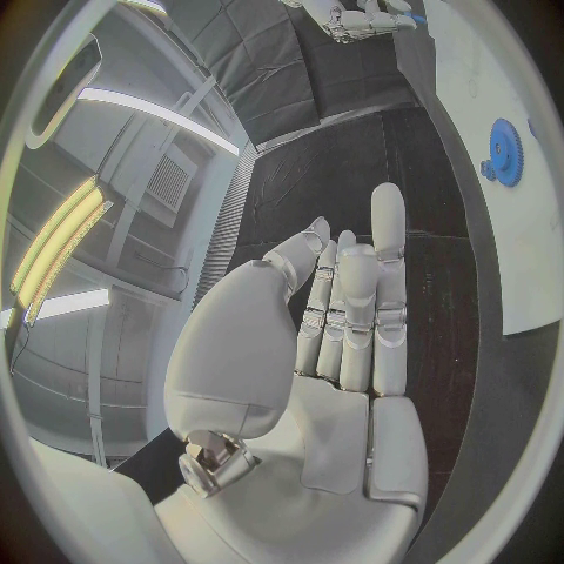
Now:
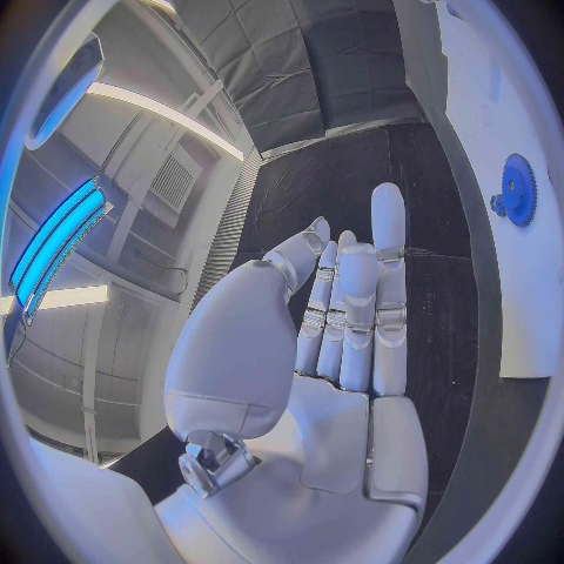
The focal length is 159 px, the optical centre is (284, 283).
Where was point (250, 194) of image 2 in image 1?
[247, 188]
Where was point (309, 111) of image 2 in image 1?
[303, 101]
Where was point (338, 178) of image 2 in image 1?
[335, 165]
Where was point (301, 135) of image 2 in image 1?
[295, 126]
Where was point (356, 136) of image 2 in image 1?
[351, 124]
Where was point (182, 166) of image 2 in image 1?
[177, 165]
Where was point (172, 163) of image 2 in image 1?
[167, 163]
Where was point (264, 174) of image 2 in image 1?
[260, 167]
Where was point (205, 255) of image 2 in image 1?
[204, 252]
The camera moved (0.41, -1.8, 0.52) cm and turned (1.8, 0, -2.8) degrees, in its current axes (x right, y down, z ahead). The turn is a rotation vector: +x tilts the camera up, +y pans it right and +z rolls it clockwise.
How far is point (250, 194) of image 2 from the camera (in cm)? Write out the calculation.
In image 1: (247, 188)
Lens distortion: too large to triangulate
Depth by eye ≈ 121.6 cm
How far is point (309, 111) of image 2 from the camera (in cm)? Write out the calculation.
In image 1: (303, 101)
Lens distortion: too large to triangulate
Depth by eye ≈ 79.4 cm
